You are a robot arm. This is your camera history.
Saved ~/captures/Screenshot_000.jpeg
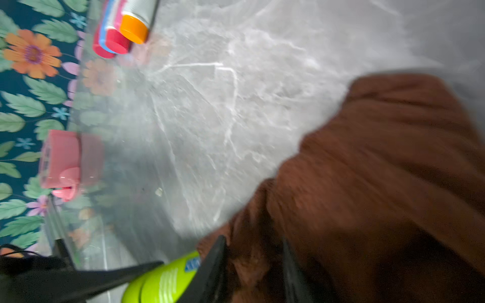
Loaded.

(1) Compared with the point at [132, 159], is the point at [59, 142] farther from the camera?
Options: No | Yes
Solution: Yes
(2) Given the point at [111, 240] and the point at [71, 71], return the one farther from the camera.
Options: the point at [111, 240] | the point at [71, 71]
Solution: the point at [71, 71]
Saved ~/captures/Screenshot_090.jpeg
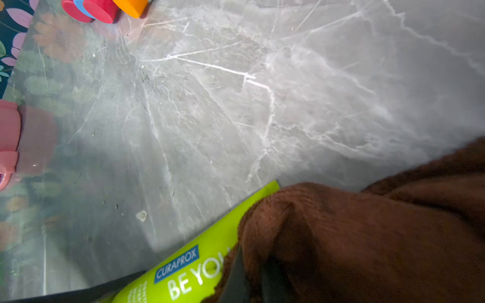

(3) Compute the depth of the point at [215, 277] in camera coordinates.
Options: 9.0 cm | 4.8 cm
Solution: 9.0 cm
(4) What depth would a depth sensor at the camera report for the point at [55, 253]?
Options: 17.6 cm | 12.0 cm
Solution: 17.6 cm
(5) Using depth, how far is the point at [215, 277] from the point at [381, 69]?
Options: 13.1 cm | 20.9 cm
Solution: 13.1 cm
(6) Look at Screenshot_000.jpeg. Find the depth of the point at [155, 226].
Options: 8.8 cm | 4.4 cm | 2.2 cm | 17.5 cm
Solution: 17.5 cm
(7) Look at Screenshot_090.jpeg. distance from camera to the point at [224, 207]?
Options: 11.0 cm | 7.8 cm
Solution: 11.0 cm
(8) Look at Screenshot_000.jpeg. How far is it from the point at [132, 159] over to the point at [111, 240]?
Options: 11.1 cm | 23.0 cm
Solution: 11.1 cm
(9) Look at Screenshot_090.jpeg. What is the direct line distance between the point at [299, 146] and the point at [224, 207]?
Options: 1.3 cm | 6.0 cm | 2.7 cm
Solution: 6.0 cm
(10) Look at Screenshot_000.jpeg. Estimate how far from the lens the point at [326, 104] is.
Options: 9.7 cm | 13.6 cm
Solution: 9.7 cm
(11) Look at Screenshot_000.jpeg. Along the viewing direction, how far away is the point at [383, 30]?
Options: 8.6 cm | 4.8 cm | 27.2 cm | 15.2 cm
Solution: 8.6 cm
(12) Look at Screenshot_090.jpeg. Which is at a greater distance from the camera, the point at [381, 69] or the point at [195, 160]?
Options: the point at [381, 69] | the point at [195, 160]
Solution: the point at [195, 160]
